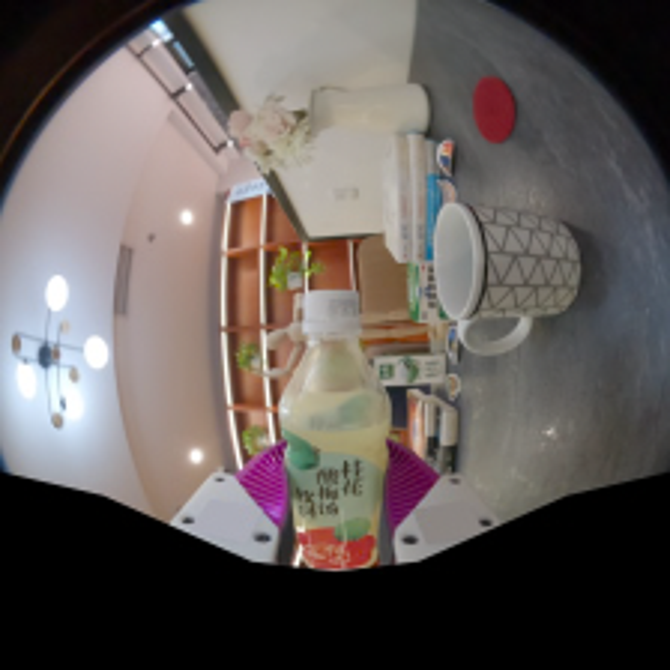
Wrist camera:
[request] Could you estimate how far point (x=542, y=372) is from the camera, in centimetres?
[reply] 16.4 centimeters
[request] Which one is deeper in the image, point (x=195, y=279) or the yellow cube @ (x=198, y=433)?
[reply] not in the image
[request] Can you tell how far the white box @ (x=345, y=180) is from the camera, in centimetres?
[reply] 80.1 centimeters
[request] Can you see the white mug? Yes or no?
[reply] yes
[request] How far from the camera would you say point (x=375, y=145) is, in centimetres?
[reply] 60.2 centimeters
